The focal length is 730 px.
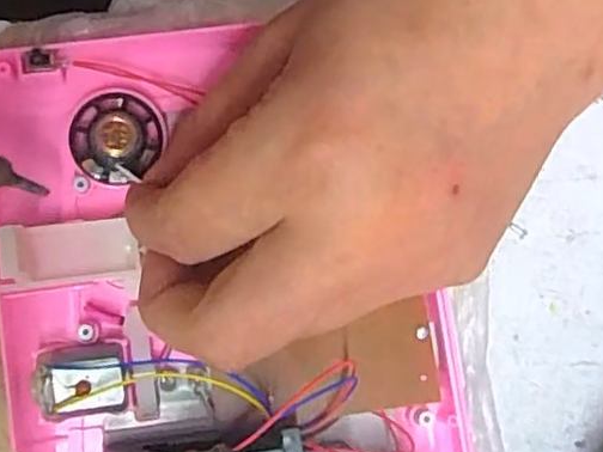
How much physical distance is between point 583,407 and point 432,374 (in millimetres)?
81

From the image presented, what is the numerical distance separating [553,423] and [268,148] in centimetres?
17.4

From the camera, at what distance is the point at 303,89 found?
16.0cm

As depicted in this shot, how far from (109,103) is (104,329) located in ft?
0.23

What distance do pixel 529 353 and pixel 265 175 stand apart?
157 mm

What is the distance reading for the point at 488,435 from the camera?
0.767 feet

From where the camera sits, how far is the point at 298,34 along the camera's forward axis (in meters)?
0.18

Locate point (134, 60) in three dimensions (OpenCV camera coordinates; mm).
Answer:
(-53, -52, 226)

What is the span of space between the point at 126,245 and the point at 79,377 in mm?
41

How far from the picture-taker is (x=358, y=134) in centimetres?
15.9

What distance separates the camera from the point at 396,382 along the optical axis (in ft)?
0.75

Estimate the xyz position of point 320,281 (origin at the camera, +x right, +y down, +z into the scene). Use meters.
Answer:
(0.003, 0.013, 0.168)

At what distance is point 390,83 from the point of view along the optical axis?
162 millimetres

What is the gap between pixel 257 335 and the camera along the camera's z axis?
0.559 feet

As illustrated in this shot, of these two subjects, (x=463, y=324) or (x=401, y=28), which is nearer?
(x=401, y=28)

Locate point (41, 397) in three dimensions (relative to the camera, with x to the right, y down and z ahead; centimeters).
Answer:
(-7.4, 4.9, 19.9)

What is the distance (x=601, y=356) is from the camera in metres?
0.28

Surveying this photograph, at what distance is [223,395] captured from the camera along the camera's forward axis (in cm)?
21.9
